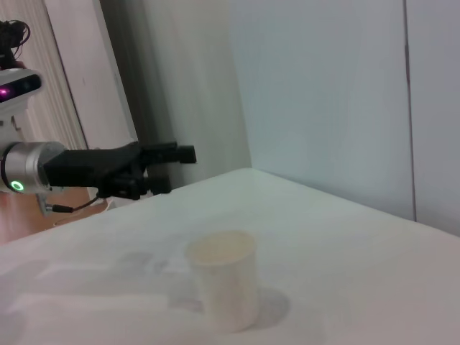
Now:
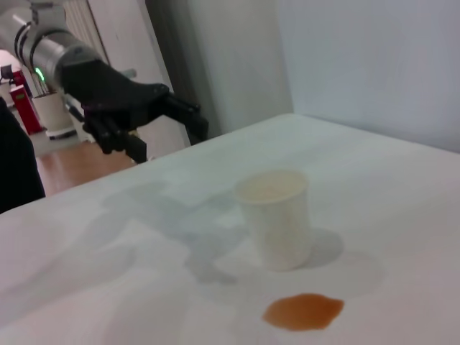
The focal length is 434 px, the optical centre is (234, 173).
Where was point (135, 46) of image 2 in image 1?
[100, 91]
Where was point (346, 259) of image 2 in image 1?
[292, 320]
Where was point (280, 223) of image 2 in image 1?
[229, 285]
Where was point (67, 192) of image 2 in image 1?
[18, 242]
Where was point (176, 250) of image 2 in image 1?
[126, 309]
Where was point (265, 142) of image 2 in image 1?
[222, 196]
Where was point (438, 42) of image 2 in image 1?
[379, 114]
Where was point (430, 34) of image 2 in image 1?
[372, 106]
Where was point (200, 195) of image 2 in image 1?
[154, 249]
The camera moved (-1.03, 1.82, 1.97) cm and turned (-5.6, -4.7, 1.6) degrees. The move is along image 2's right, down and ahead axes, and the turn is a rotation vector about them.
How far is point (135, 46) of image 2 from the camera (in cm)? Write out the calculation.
In image 1: (100, 91)
Lens distortion: small
Corrected for the turn = (100, 91) rotated by (5.6, 4.7, -1.6) degrees = (133, 52)
Disparity in y = 52 - 46 = 6 px, too small to triangulate
Depth by eye: about 187.3 cm
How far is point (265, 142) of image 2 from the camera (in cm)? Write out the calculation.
In image 1: (222, 196)
Lens distortion: small
Corrected for the turn = (222, 196) rotated by (5.6, 4.7, -1.6) degrees = (258, 153)
Disparity in y = 153 - 142 = 11 px
Pixels from centre = 153 - 173 = -20 px
Depth = (focal length * move down - pixels from centre * move ahead) / disparity = (434 * 1.82 - (-20) * 1.97) / 11 = (789.88 - (-39.4)) / 11 = 829.28 / 11 = 75.4 cm
